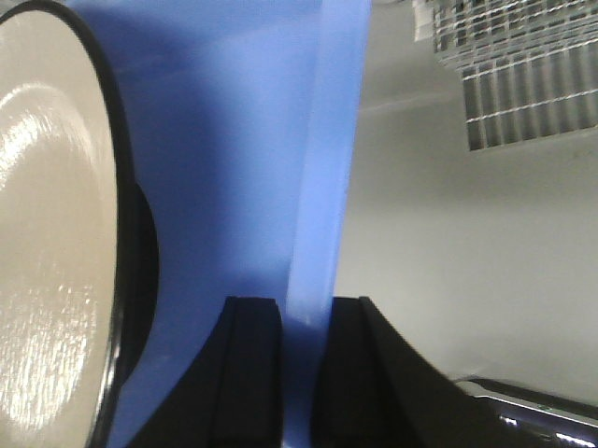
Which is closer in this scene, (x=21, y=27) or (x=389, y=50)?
(x=21, y=27)

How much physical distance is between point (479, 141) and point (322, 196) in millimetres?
1087

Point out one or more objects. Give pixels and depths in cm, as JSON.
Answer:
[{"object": "disk", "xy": [51, 243], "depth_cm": 17.3}]

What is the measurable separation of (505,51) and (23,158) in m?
1.052

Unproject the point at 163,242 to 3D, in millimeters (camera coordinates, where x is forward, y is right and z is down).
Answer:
(201, -58, 14)

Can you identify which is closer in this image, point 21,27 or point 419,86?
point 21,27

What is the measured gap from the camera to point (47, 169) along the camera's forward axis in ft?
0.588

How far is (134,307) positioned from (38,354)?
0.083 meters

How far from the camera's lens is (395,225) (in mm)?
1221

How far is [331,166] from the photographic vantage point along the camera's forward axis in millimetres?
108

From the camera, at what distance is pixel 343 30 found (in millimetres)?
110

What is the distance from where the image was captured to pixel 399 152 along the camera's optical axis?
1.232 m

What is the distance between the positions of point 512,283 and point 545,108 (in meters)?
0.387

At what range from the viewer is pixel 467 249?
109.7 cm

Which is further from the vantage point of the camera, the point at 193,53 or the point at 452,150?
the point at 452,150

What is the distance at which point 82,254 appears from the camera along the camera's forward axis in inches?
6.30

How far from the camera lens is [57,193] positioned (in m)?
0.175

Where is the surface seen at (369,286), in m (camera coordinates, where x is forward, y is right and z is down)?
(1.255, 0.191, 0.207)
